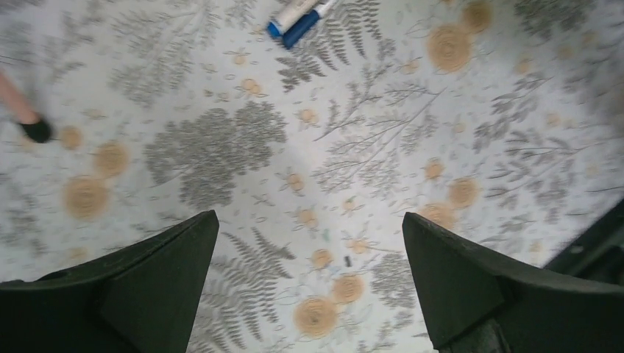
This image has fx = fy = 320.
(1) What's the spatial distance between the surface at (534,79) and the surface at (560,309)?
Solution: About 0.338 metres.
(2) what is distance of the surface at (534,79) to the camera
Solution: Around 0.314 metres.
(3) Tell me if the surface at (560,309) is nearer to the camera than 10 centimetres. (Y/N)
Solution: Y
